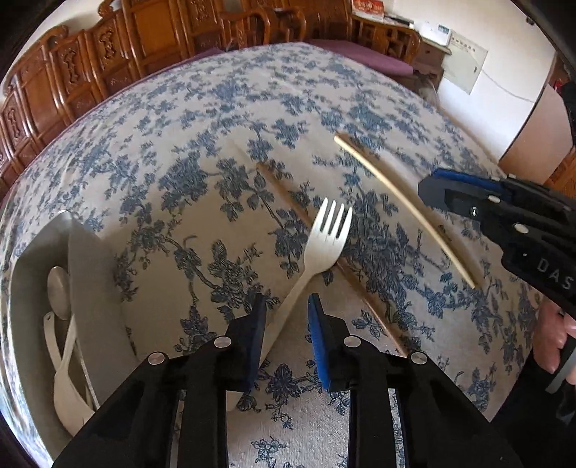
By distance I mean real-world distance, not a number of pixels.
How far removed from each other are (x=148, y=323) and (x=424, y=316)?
194 mm

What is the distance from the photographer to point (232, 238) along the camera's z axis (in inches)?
6.13

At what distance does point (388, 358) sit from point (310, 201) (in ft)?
0.425

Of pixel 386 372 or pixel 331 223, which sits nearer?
pixel 386 372

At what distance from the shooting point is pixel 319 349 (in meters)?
0.080

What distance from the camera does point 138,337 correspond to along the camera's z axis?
12.0 centimetres

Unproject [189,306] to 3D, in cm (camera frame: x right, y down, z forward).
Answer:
(-6.5, 4.1, 13.2)

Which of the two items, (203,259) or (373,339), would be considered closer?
(373,339)

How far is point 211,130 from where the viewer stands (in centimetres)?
21.7

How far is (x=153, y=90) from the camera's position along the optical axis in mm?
304

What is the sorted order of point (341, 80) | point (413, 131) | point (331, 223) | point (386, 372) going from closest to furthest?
point (386, 372) → point (331, 223) → point (413, 131) → point (341, 80)

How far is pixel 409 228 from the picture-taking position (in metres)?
0.162

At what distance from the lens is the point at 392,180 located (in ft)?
0.605

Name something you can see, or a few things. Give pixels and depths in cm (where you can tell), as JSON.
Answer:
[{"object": "white fork", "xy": [324, 237], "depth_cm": 14.6}, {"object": "counter", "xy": [201, 118], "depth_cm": 23.0}, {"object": "white box", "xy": [32, 274]}]

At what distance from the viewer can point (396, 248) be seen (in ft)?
0.505

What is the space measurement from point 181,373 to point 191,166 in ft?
0.606

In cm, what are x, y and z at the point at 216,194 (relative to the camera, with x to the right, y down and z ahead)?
(-5.9, -4.2, 17.3)

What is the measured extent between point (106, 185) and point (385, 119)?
0.355 m
